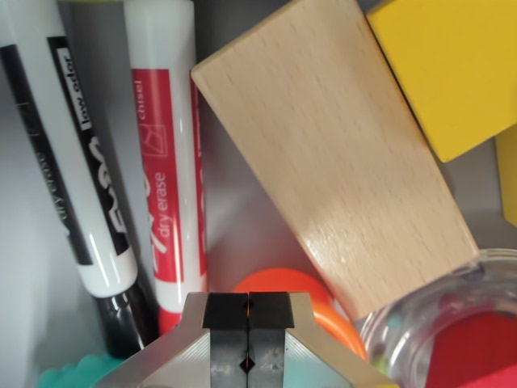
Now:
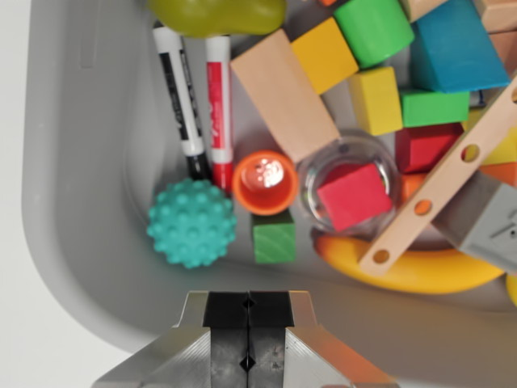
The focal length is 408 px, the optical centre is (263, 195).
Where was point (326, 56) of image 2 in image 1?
[476, 52]
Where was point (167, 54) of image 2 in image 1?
[14, 51]
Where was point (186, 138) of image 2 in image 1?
[86, 261]
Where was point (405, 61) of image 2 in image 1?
out of view
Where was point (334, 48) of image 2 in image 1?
[501, 28]
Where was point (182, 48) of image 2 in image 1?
[65, 33]
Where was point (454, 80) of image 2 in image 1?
out of view
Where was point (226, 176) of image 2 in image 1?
hidden
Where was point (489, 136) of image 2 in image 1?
out of view
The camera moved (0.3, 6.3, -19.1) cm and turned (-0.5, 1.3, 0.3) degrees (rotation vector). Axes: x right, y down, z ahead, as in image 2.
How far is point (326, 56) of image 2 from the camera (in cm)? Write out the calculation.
Match in image 1: (476, 52)
Lens distortion: small
Without the rotation = (476, 52) rotated by (0.5, -1.3, -0.3) degrees = (464, 49)
Parallax in x = 464 - 326 = 138 px
Pixels from centre = 464 - 263 = 201 px
Depth = (focal length × move right - pixels from centre × move ahead) / parallax = (408 × 0.3 - 201 × (-19.1)) / 138 = (122.4 - (-3839.1)) / 138 = 3961.5 / 138 = 28.7 cm
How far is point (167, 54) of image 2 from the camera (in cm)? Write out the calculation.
Match in image 1: (14, 51)
Lens distortion: small
Without the rotation = (14, 51) rotated by (0.5, -1.3, -0.3) degrees = (0, 46)
Parallax in x = 0 - 167 = -167 px
Pixels from centre = 0 - 263 = -263 px
Depth = (focal length × move right - pixels from centre × move ahead) / parallax = (408 × 0.3 - (-263) × (-19.1)) / (-167) = (122.4 - 5023.3) / (-167) = -4900.9 / (-167) = 29.3 cm
